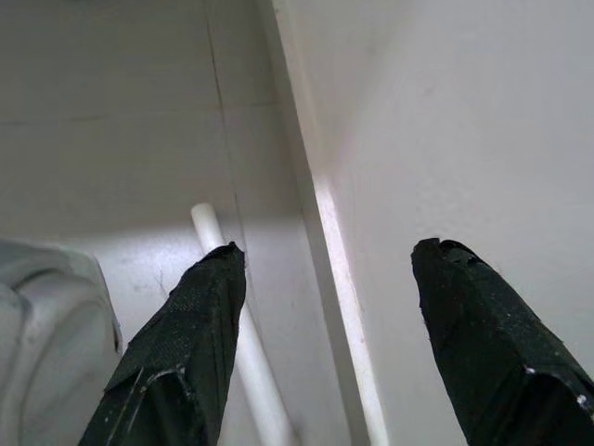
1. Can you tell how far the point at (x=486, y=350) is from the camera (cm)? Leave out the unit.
6.8
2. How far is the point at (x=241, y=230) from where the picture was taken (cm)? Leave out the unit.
53.1
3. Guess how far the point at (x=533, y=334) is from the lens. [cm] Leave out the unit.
6.5
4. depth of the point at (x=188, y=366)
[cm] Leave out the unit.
6.2
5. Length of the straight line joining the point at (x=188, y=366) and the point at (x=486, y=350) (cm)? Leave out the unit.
5.2
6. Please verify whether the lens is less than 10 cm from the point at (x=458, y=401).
Yes.
